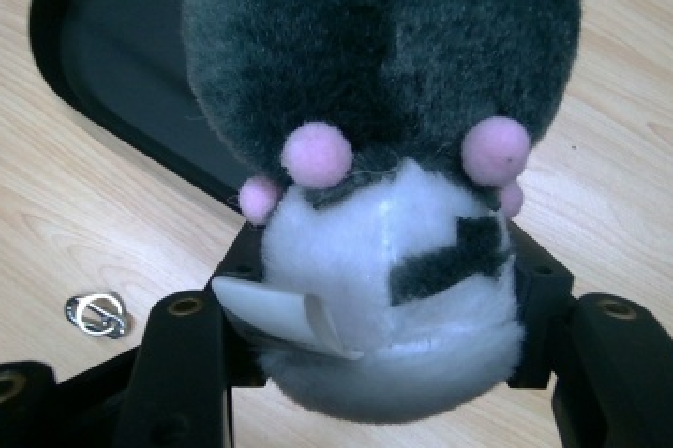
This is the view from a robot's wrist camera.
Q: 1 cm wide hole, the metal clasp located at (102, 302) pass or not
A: No.
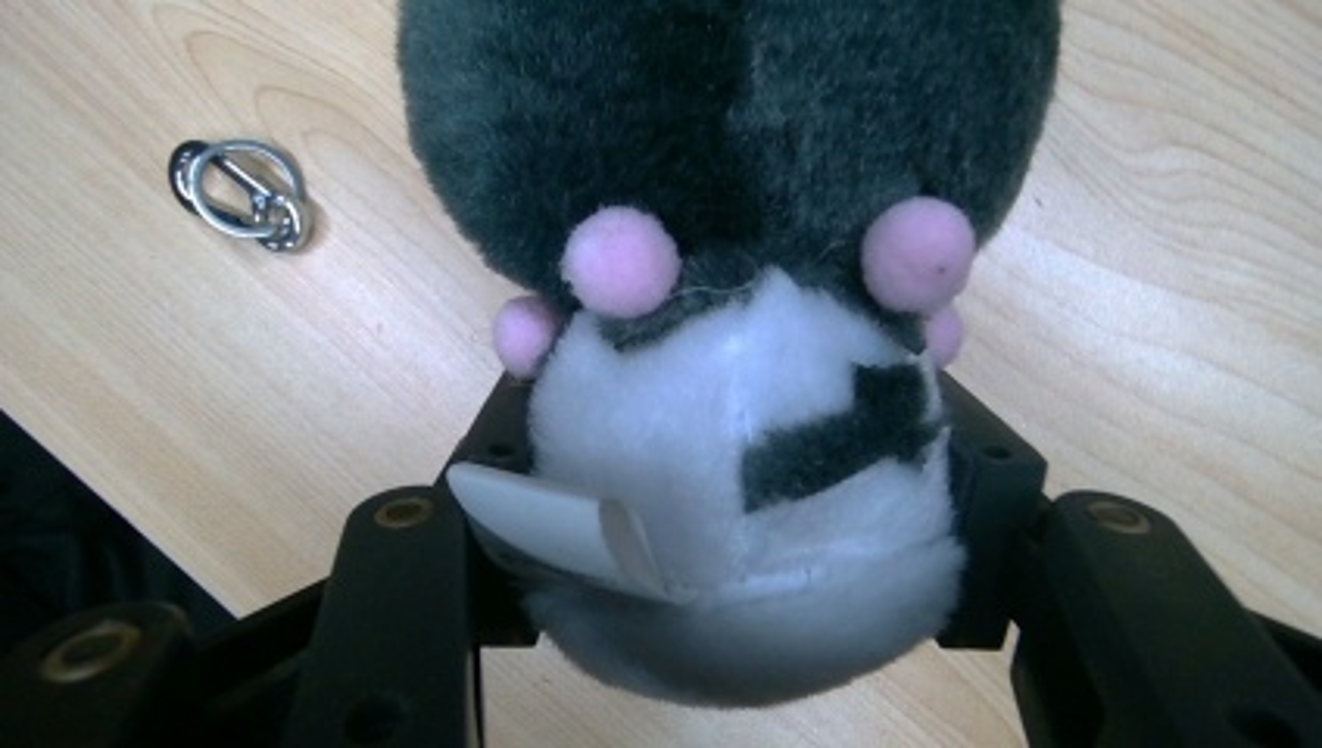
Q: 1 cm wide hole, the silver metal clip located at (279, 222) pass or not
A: No.
